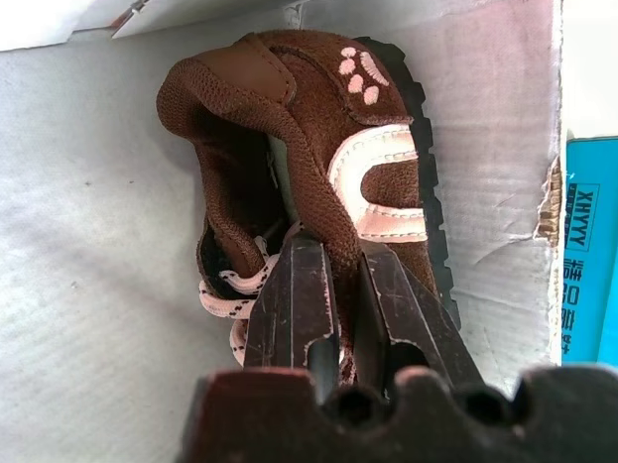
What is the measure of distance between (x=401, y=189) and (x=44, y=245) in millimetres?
100

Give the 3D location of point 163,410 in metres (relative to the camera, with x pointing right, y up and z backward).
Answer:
(-0.051, -0.063, -0.135)

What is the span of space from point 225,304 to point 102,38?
3.44 inches

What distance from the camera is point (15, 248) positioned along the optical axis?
0.338 ft

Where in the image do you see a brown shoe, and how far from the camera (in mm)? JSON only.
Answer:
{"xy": [291, 123], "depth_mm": 95}

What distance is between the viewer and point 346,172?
0.100 metres

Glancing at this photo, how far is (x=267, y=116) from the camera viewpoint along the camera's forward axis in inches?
3.73

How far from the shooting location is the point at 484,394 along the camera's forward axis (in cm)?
6.0

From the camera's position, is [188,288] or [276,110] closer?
[276,110]

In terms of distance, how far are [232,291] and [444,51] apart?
10.0 centimetres

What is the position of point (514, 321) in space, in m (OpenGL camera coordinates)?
(0.069, -0.030, -0.131)

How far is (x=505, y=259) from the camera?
12.5 centimetres

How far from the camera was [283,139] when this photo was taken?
0.098 m

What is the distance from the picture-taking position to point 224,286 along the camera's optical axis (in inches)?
5.13

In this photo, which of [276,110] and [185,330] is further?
[185,330]

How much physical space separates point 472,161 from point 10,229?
0.133 metres

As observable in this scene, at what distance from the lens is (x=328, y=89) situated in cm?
10.1
